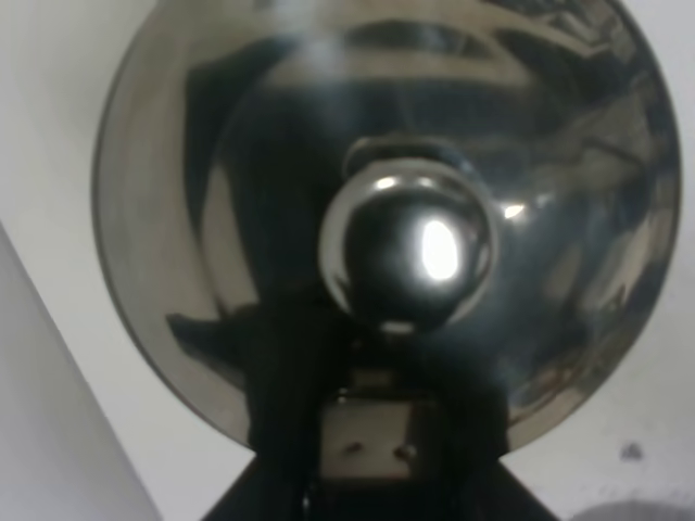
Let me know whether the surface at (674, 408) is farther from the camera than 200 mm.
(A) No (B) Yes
(B)
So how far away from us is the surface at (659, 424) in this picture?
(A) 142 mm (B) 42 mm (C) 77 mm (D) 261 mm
(D)
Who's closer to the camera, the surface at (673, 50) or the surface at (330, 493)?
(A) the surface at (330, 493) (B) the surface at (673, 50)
(A)
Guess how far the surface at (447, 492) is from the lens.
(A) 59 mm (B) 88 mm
(B)
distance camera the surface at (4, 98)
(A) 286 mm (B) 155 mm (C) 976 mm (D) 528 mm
(A)
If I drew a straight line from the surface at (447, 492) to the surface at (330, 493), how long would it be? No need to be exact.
16 mm
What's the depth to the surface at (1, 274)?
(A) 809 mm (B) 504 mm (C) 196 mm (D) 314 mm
(D)
